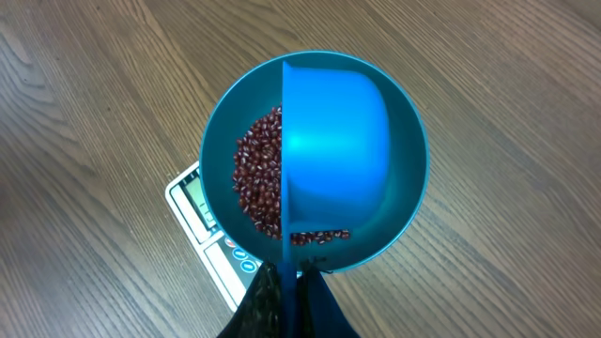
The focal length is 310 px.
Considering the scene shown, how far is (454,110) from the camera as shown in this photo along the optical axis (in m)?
0.323

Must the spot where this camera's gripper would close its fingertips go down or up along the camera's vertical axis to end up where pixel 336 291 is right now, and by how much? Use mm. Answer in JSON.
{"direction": "down", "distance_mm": 86}

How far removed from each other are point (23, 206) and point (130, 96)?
176 mm

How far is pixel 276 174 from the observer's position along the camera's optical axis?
0.267 m

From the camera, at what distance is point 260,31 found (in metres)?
0.367

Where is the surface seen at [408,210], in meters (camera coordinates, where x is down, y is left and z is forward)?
(0.030, -0.077, 0.213)

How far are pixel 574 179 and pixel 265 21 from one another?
37.1 cm

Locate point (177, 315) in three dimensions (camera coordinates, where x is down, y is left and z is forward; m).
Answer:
(0.150, 0.122, 0.307)

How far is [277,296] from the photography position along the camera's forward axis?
0.069m

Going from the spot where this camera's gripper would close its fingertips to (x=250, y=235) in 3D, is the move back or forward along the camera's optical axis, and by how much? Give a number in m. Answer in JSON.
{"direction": "forward", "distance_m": 0.144}

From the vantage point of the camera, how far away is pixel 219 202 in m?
0.236

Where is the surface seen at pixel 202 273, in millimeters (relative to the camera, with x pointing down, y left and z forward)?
(109, 98, 313)

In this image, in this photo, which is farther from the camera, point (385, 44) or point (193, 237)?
point (385, 44)

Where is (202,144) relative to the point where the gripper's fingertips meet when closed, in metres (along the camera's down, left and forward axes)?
(-0.053, 0.072, 0.136)

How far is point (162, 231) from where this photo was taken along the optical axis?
327 mm

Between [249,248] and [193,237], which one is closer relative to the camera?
[249,248]

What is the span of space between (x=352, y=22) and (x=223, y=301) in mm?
341

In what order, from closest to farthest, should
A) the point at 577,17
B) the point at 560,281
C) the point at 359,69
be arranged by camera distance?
the point at 359,69 < the point at 560,281 < the point at 577,17

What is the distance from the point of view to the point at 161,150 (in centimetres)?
34.7

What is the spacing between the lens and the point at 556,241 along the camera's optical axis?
11.26 inches

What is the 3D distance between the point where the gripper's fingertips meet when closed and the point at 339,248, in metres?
0.162

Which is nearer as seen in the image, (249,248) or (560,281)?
(249,248)

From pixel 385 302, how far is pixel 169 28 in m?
0.401

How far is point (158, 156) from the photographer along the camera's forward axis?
346 mm

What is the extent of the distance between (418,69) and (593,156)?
0.190 m

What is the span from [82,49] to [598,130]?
23.48 inches

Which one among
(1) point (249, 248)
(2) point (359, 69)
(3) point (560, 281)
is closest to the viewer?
(1) point (249, 248)
